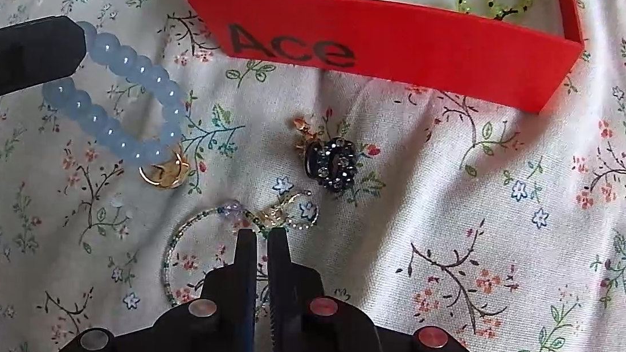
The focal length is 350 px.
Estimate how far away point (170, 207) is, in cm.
18.1
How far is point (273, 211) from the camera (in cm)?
16.6
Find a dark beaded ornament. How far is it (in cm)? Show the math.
Pixel: (328, 161)
Edge pixels: (330, 140), (331, 190)
Size in the image = sqrt((331 - 330)**2 + (190 - 140)**2) = 50 px
True size ~ 2.2 cm
Depth = focal length * true size / size in the image = 350 * 2.2 / 50 = 15.4 cm
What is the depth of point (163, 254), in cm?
17.1
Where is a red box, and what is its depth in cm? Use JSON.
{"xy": [420, 45], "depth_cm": 13.1}
